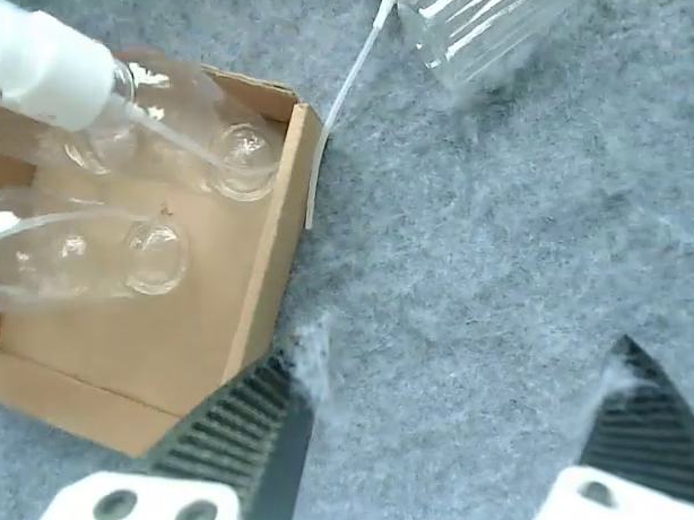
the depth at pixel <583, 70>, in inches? 8.2
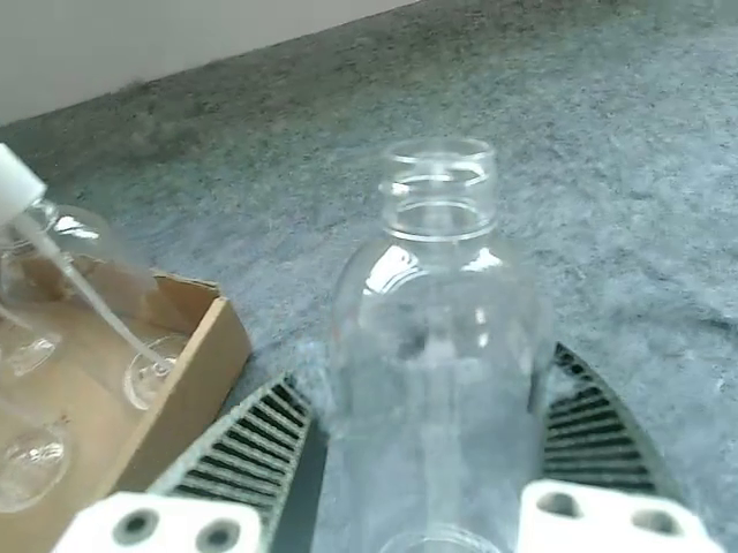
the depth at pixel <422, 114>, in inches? 13.2
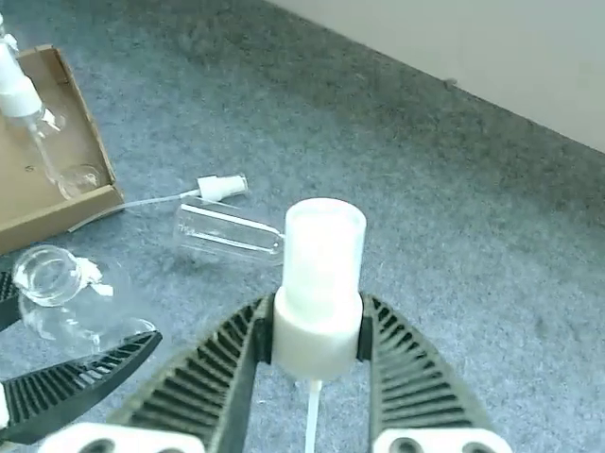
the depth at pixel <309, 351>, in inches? 4.5
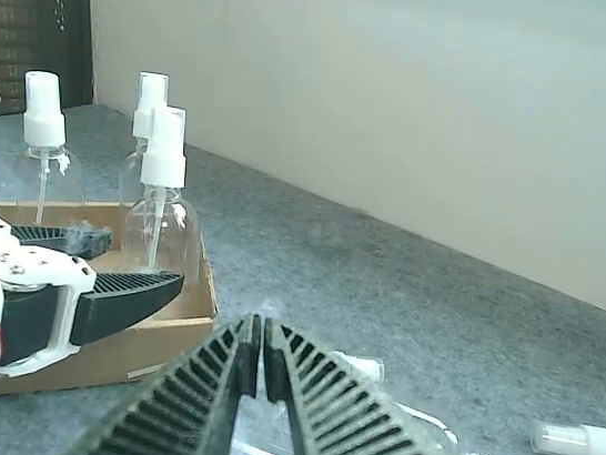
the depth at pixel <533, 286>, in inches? 17.1
